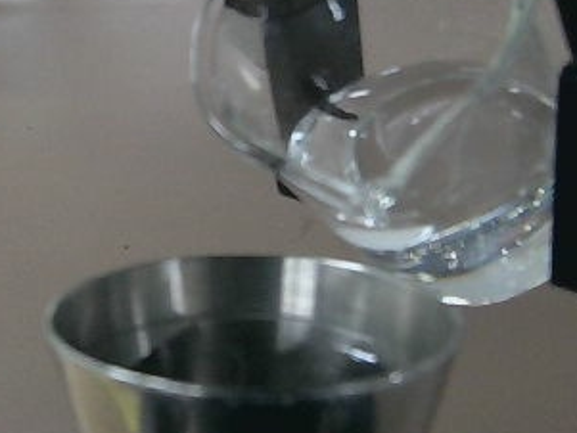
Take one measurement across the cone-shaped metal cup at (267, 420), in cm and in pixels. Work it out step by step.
Actual size ≈ 3.7 cm
Edges: (79, 420), (430, 420)
Size in pixels = 430 - 79 = 351 px
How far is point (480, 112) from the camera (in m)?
0.123
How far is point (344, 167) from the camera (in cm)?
12.8
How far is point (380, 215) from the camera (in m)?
0.128
